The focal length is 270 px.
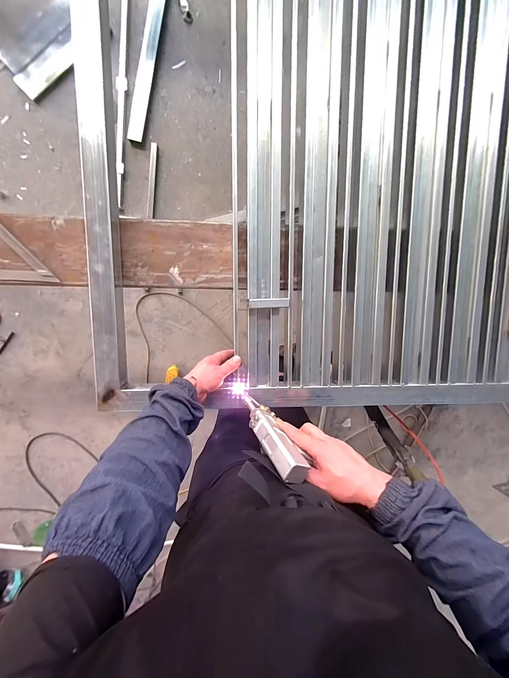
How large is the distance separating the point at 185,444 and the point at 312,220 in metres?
0.508

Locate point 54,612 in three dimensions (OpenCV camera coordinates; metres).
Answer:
(-0.160, 0.219, 0.212)

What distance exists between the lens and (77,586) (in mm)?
231

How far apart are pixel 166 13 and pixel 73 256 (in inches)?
48.82

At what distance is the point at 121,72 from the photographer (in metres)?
1.083

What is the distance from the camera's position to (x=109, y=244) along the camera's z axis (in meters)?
0.542

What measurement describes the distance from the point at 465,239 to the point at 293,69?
517 millimetres

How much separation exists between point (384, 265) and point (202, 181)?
950 millimetres

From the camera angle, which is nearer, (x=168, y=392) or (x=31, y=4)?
(x=168, y=392)

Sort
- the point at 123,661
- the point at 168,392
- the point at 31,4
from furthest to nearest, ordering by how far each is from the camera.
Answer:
the point at 31,4 → the point at 168,392 → the point at 123,661

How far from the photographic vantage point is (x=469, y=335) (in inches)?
24.91

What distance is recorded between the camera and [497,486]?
1.485 metres

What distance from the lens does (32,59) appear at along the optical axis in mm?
1085

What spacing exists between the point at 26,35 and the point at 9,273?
123.6cm

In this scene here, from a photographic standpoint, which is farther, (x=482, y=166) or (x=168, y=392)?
(x=482, y=166)

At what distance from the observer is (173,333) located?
127.1 centimetres

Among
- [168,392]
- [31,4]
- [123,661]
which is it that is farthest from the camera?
[31,4]

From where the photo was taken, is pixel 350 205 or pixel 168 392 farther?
pixel 350 205

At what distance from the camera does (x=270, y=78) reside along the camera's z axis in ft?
1.748

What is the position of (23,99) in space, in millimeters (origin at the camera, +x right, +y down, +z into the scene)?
(-928, -963, 1066)

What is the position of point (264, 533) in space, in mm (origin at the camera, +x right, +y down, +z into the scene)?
(11, 214, 292)

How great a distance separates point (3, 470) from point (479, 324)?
195.5 cm

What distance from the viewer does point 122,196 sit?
1.167m
